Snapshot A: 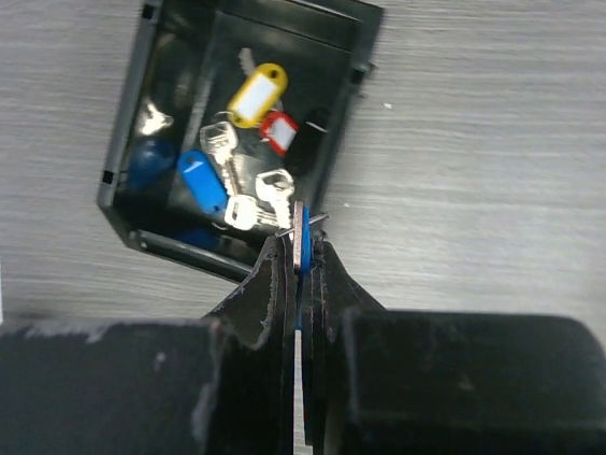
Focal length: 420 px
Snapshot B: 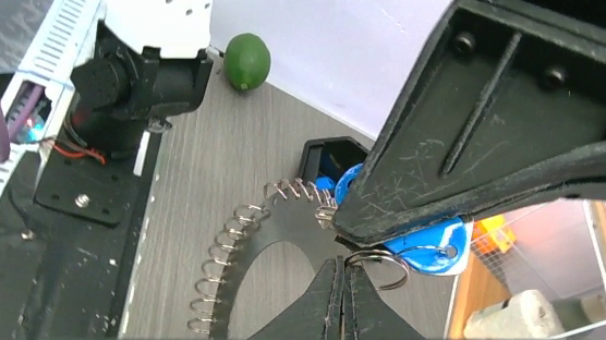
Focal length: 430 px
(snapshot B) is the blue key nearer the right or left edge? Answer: Right.
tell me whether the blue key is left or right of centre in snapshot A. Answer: Left.
